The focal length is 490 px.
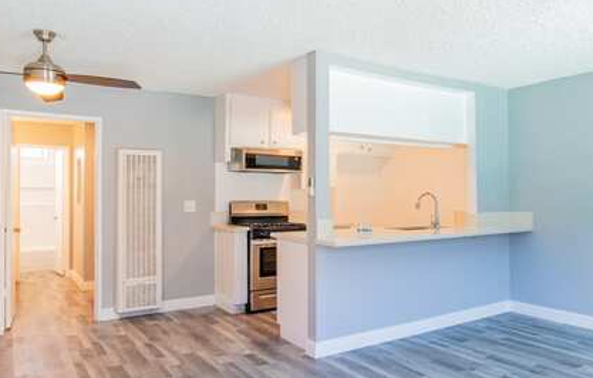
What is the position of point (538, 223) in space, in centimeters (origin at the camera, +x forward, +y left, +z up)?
(461, -241, -35)

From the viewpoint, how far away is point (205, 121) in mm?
5659

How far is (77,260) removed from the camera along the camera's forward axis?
738 centimetres

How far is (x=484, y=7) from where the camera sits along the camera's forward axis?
9.01 ft

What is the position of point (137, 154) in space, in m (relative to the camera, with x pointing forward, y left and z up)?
(5.26, 1.60, 0.36)

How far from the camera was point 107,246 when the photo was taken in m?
5.21

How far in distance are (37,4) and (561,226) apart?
444 cm

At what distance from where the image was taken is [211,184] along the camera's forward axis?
566cm

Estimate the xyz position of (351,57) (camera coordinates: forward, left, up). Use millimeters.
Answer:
(3855, -450, 1044)

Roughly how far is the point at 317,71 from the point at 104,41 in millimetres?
1521

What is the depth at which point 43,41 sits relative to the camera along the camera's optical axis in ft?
11.8

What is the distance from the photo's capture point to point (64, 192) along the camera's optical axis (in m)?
8.03

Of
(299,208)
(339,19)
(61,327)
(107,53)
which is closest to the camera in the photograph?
(339,19)

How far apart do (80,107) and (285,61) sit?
7.30 feet

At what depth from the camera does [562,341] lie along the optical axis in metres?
3.81

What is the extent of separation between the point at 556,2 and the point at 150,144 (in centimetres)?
410

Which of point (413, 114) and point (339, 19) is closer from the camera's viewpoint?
point (339, 19)

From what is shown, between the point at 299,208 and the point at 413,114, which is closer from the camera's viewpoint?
the point at 413,114

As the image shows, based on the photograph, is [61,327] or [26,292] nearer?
[61,327]

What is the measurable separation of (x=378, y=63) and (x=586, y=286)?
108 inches

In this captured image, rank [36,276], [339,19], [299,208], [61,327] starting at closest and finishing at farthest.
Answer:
[339,19], [61,327], [299,208], [36,276]

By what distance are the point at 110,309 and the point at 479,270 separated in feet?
12.2

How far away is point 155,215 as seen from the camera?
5.35 meters
